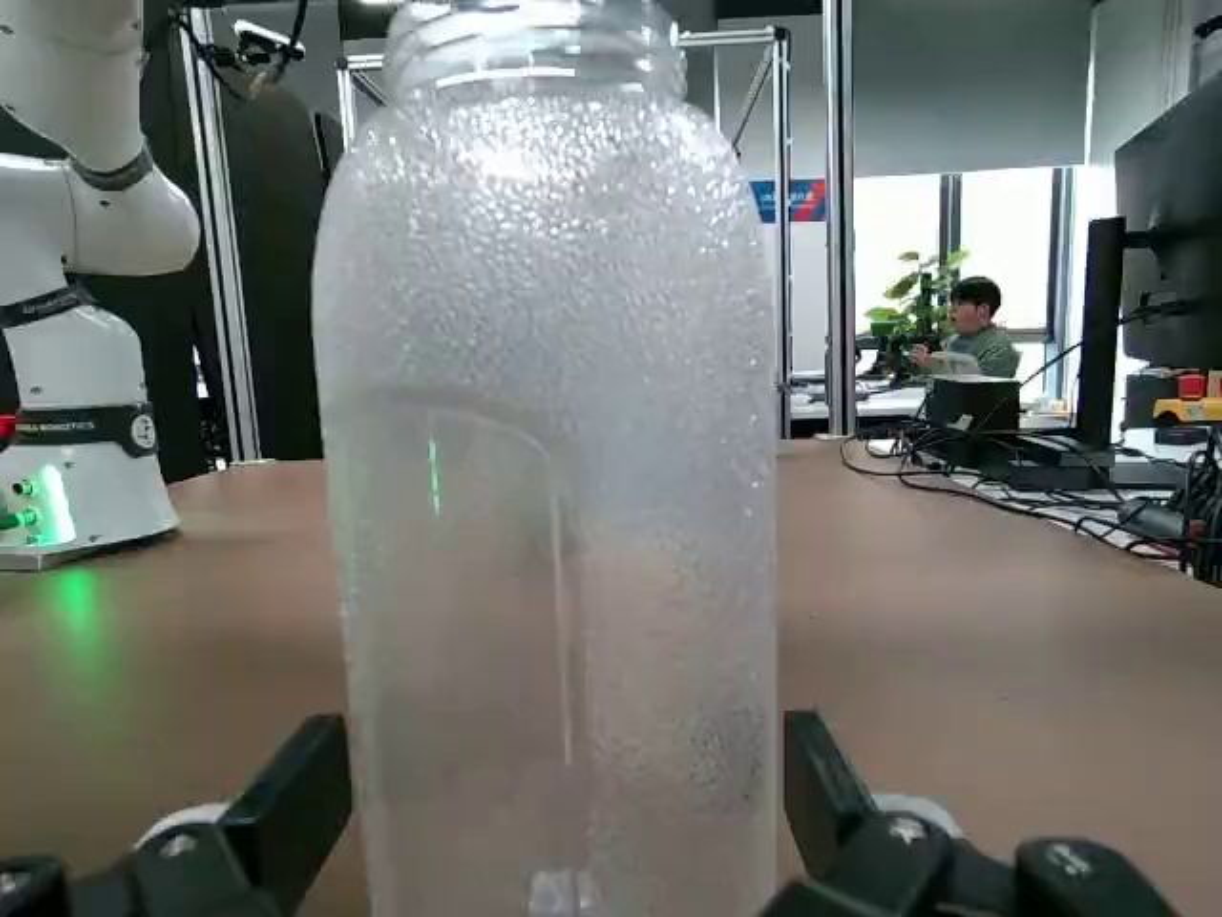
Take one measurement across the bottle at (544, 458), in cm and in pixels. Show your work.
True size ≈ 7.8 cm
Edge pixels: (327, 458), (774, 458)
Apparent size = 774 - 327 = 447 px
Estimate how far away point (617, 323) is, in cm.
11.5
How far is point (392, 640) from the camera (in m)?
0.123
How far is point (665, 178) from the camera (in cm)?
11.8
